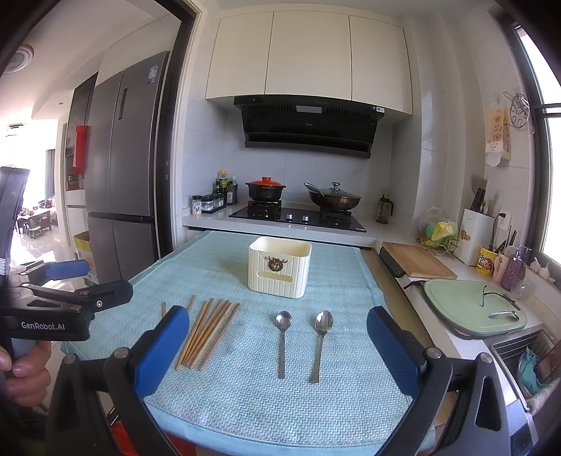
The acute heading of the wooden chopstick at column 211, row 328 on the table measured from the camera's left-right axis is 80°.
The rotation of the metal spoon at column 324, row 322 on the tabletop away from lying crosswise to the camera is 71°.
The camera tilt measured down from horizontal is 15°.
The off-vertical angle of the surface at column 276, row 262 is 2°.
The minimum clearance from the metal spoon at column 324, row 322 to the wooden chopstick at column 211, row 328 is 21.0 centimetres.
